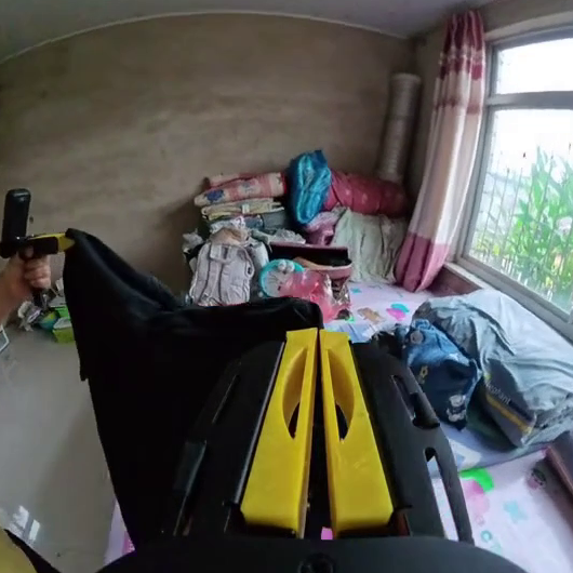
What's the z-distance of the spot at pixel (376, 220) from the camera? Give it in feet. 7.5 feet
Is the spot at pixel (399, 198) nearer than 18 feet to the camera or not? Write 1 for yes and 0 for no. 1
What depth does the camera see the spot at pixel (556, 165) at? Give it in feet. 4.1 feet
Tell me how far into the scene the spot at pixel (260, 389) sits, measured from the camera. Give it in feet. 0.3 feet
